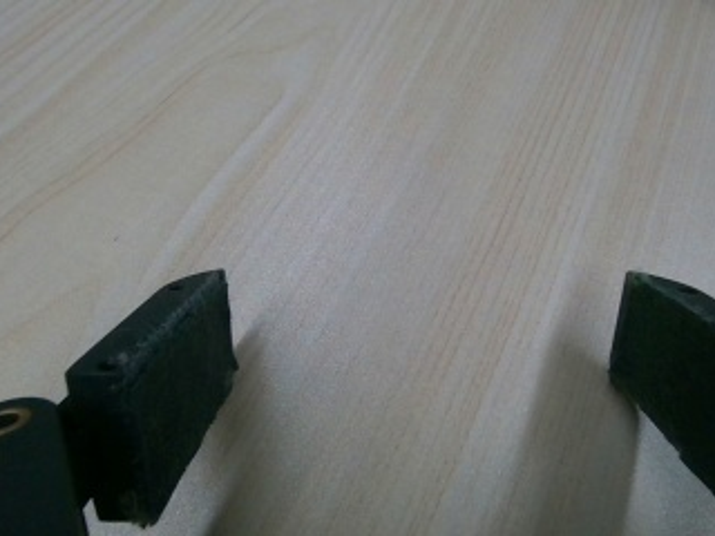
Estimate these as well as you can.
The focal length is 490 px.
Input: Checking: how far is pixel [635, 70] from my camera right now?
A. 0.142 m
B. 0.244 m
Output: A.
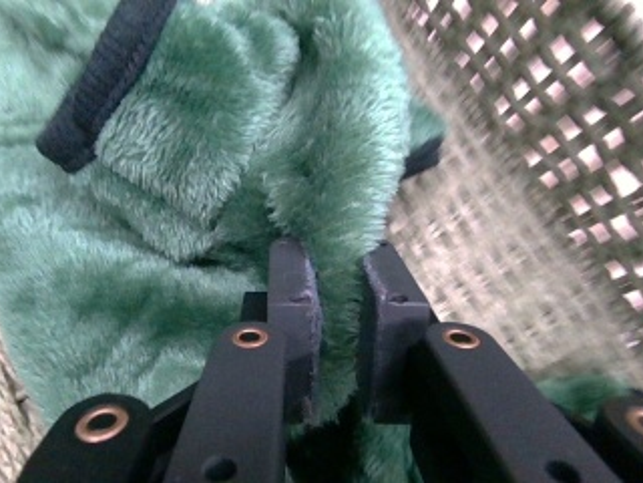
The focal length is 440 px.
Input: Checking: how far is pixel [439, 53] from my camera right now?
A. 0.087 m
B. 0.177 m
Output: B.
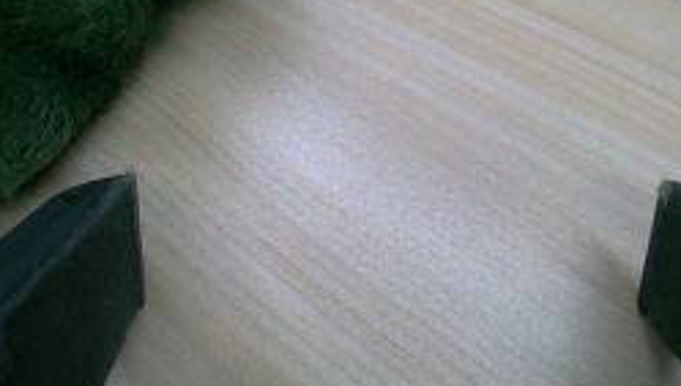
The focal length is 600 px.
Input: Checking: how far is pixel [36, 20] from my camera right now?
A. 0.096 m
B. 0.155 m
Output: A.
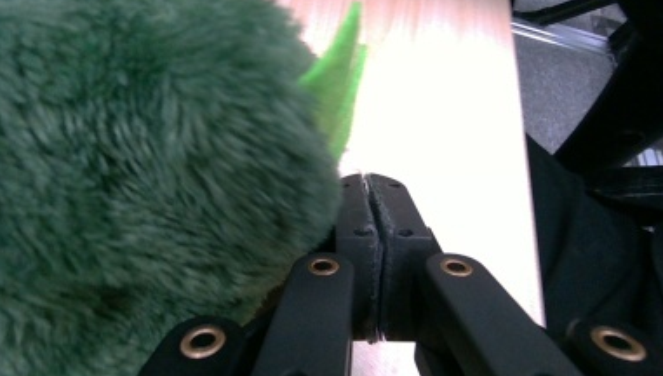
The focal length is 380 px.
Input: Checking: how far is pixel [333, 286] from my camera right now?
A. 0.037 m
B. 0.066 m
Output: B.
